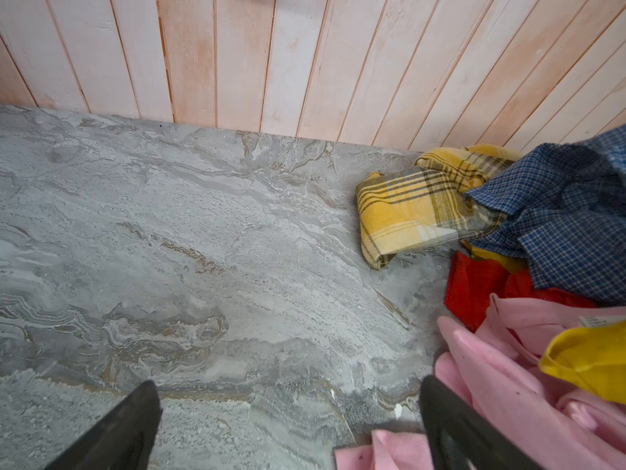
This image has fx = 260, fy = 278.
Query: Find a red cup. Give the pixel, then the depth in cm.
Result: red cup not found
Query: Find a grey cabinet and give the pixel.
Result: not in frame
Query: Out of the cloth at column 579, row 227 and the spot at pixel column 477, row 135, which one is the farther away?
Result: spot at pixel column 477, row 135
